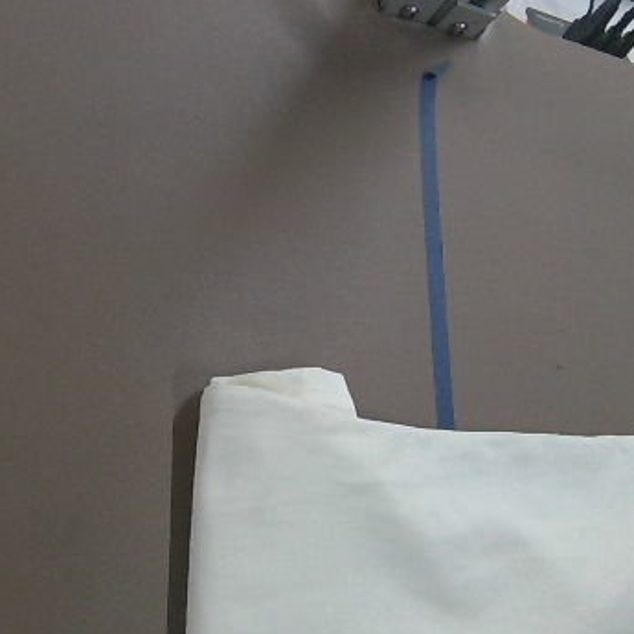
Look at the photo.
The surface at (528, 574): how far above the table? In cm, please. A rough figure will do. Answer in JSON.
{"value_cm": 0}
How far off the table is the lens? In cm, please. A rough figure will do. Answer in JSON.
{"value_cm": 32}
